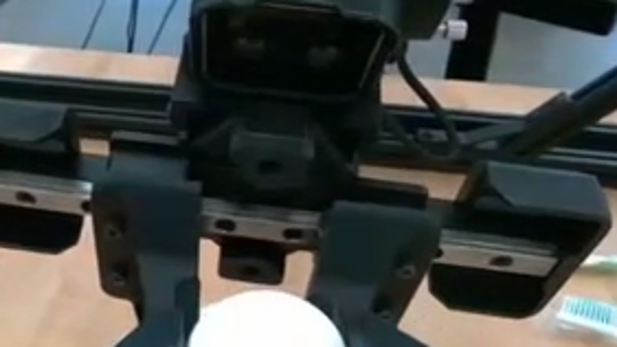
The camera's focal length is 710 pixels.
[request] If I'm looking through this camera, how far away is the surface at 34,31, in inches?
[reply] 116.3 in
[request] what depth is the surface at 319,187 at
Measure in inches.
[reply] 7.9 in
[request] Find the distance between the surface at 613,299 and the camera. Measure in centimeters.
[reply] 45.5 cm
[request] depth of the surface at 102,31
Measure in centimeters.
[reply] 302.4 cm
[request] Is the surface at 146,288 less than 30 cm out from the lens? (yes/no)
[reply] yes
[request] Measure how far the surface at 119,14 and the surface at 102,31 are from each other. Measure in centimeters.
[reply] 19.6 cm
